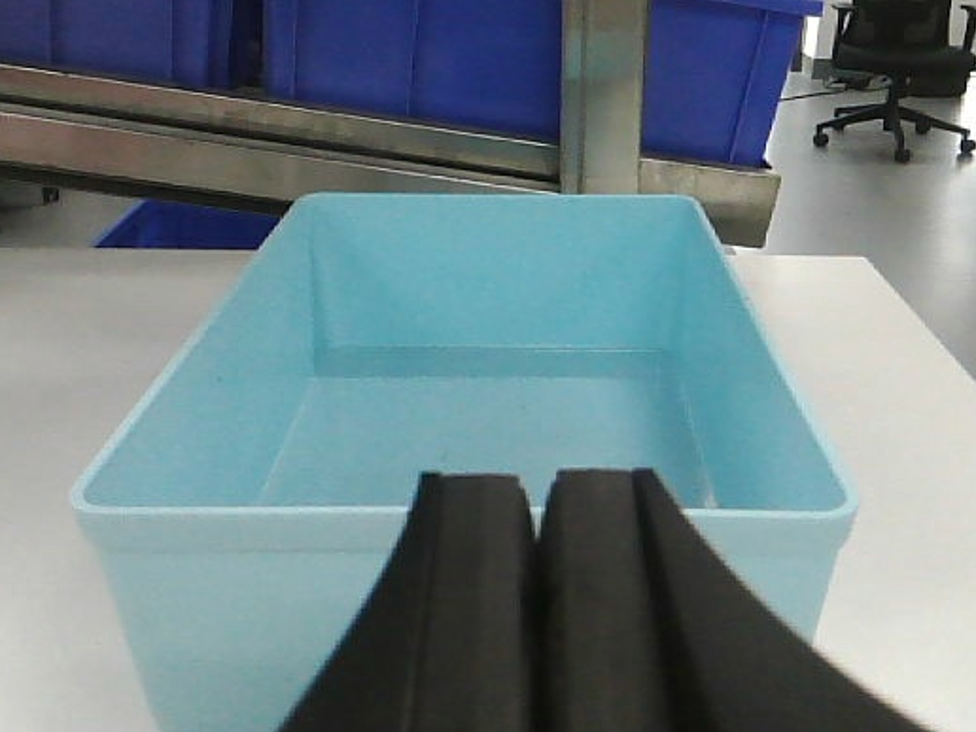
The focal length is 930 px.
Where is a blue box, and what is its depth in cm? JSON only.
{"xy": [488, 360], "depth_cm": 56.2}
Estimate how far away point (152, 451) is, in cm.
33.4
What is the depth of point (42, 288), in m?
0.67
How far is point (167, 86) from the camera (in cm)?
74.9
